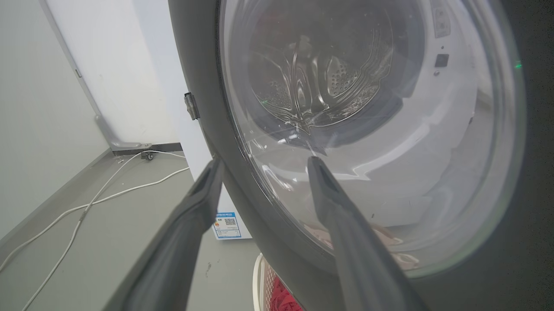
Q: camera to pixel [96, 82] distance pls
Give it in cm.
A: 95.5 cm.
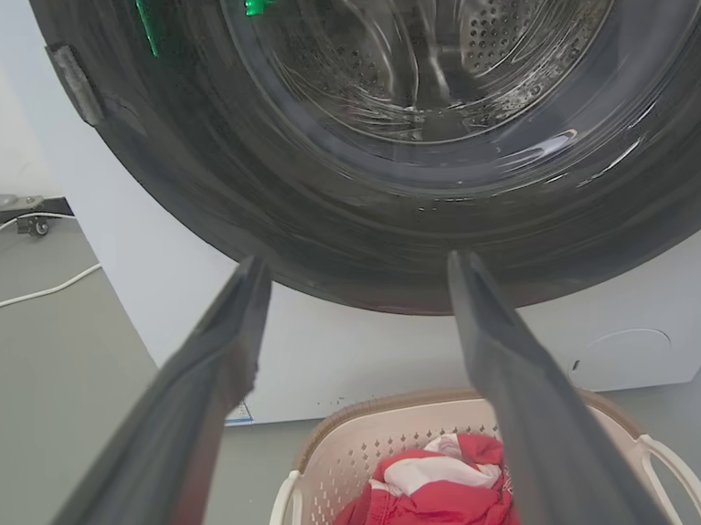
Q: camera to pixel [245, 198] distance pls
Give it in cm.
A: 31.6 cm.
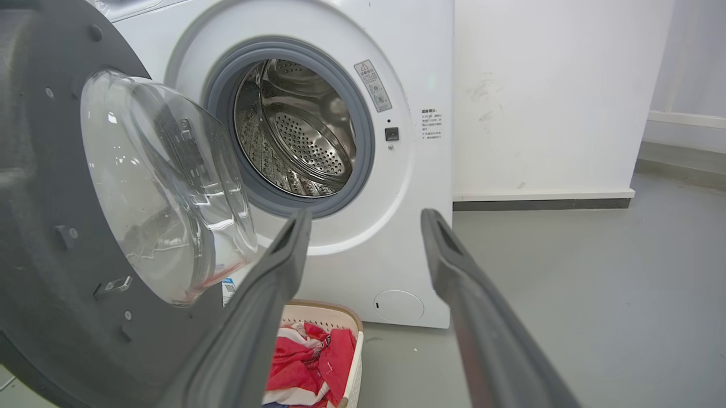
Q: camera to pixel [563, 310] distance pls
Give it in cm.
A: 66.7 cm.
